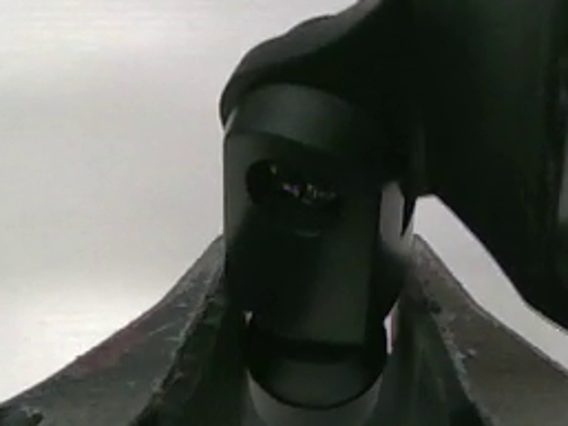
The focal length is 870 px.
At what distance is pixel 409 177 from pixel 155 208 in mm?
213

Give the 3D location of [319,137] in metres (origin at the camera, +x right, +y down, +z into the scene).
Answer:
(0.004, -0.008, 0.096)

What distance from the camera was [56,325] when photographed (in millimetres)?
289

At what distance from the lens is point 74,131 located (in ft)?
1.08

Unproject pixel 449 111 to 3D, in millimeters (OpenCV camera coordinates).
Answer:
(18, -11, 91)

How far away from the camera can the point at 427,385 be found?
0.325ft

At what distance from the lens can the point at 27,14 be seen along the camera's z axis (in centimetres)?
36.2

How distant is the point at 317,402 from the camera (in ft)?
0.43

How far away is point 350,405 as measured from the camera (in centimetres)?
13.4

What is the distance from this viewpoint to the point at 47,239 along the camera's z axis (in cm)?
30.6

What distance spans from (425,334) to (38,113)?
26.2cm

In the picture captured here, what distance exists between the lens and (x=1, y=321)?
29.1cm

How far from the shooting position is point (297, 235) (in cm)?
10.9

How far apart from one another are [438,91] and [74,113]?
0.26 m

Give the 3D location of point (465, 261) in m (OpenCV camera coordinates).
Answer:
(0.062, 0.016, 0.293)

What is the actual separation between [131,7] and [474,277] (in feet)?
0.59
